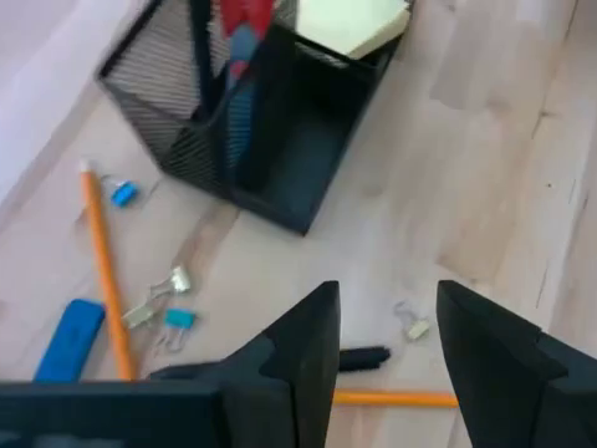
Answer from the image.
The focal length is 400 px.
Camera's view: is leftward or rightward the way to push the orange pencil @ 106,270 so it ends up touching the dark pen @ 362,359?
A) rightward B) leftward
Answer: A
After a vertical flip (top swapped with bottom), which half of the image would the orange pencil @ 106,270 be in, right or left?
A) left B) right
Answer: A
